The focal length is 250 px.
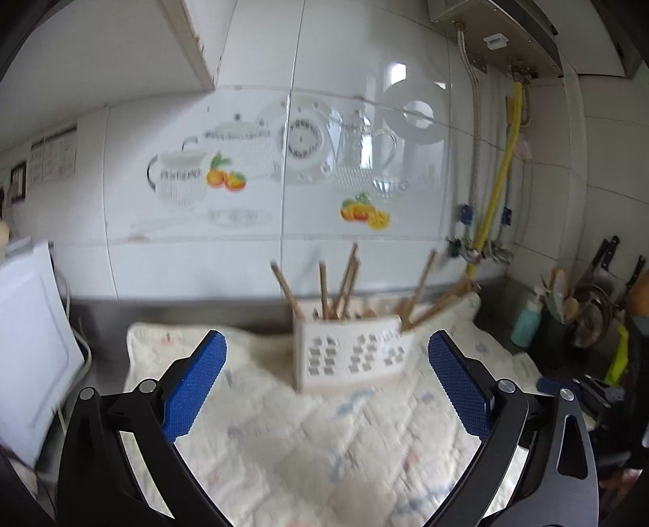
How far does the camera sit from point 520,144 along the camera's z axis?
45.4cm

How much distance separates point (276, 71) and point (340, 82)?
11.1 centimetres

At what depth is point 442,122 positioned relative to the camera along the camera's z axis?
41.7 cm

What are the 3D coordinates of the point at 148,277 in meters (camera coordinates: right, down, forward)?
(-0.311, 0.025, 0.366)

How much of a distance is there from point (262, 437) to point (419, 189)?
1.636 ft

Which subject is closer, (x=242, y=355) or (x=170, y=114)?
(x=170, y=114)

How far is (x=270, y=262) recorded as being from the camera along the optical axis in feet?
1.381

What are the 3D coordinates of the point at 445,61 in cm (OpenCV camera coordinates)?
(26.5, -44.4, 37.0)

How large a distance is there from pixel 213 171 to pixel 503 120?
2.265ft

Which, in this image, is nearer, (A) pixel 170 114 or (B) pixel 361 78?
(A) pixel 170 114

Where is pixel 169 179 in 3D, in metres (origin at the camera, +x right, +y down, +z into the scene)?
(-0.247, -0.133, 0.327)

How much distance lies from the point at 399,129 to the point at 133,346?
635 mm

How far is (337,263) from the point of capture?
456 millimetres

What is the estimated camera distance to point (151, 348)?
0.357 metres

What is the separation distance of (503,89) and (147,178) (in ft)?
2.783

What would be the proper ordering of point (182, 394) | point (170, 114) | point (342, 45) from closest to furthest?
1. point (182, 394)
2. point (170, 114)
3. point (342, 45)

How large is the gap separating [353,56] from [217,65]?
23.4 cm

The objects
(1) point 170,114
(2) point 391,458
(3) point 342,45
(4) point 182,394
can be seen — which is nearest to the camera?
(4) point 182,394

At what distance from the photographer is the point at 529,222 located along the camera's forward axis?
52.8cm

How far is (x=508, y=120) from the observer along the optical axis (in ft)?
1.481

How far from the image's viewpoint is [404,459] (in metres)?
0.244

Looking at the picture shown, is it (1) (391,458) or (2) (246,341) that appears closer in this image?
(1) (391,458)

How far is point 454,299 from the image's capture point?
0.338 metres
